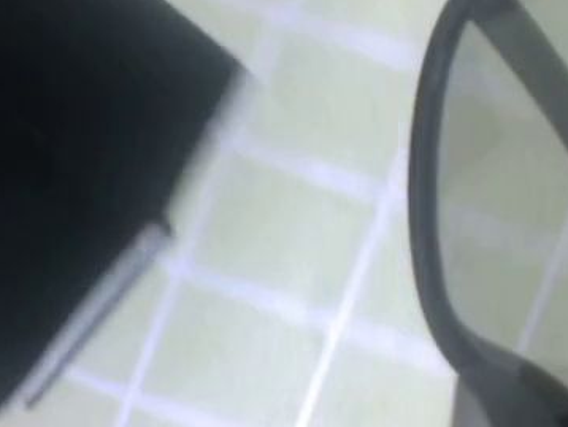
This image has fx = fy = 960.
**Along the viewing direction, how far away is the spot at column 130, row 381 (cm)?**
27.1 cm.

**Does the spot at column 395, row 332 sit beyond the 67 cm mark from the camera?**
Nope.

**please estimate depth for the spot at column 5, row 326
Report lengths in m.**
0.226 m.

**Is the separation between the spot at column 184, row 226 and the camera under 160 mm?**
Nope.

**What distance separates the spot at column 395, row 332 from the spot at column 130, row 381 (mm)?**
76 mm.

